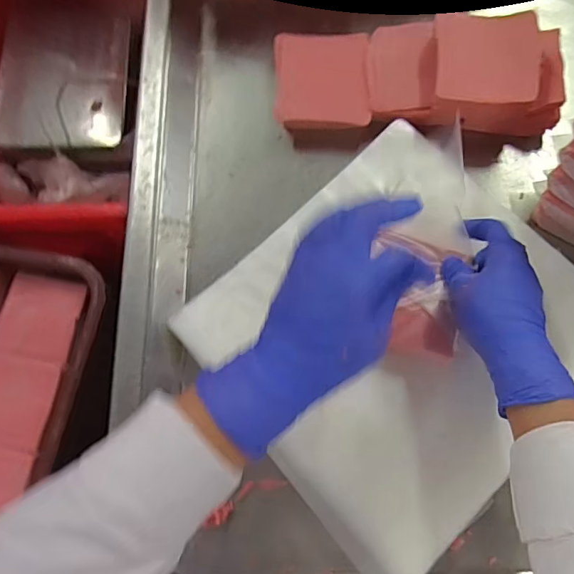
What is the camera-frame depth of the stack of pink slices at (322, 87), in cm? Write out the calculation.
Edge pixels: (275, 82), (367, 82)
Physical size across the line of sight ≈ 8.9 cm
Size in the image = 367 − 275 = 92 px
Focal length ≈ 480 px
Depth = focal length × physical size / size in the image = 480 × 8.9 / 92 = 46.4 cm
